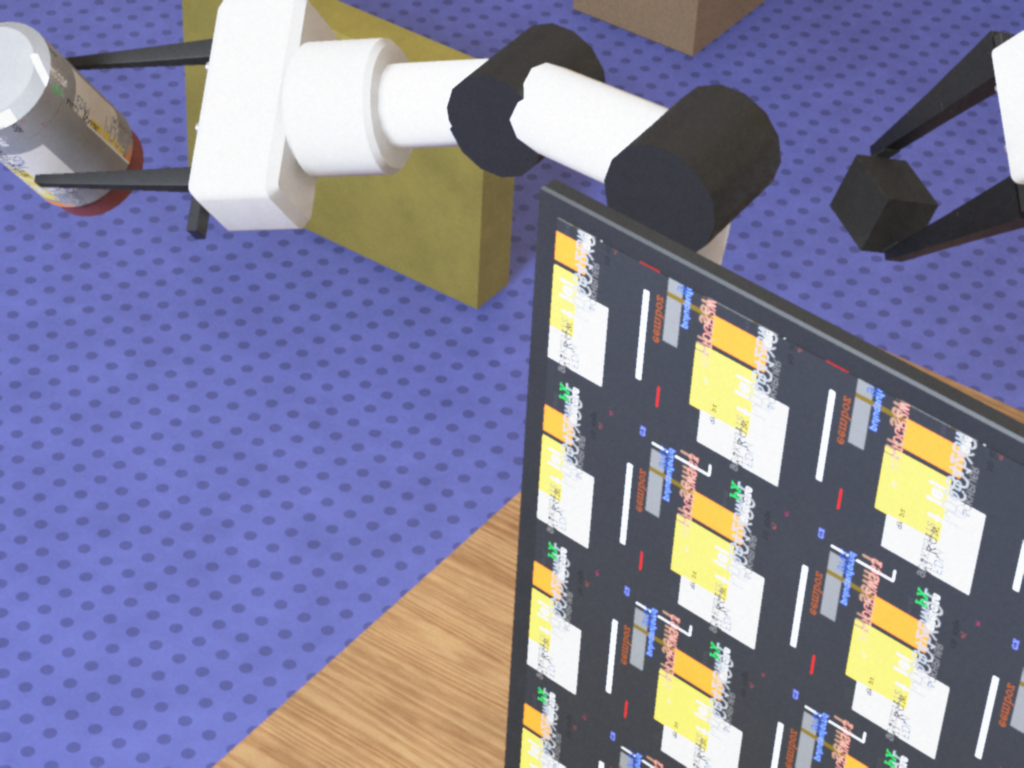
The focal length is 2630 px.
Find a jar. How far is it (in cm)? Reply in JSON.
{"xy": [59, 123], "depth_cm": 133.3}
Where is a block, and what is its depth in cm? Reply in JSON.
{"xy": [882, 202], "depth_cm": 146.9}
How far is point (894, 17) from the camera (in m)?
3.349
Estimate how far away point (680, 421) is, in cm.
92.0
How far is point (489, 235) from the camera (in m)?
2.782
